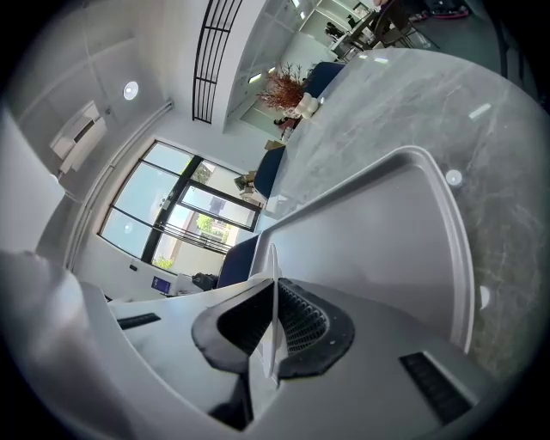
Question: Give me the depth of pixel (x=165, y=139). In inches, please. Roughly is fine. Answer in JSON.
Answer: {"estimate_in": 119}

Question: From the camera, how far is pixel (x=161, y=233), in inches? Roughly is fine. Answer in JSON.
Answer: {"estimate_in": 109}

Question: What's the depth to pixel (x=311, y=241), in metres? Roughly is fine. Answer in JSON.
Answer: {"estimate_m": 0.20}

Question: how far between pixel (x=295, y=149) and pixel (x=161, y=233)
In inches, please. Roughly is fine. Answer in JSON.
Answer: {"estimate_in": 155}

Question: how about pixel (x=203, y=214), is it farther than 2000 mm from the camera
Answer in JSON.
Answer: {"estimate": true}

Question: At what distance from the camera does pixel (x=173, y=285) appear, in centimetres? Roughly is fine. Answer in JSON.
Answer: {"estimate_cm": 240}

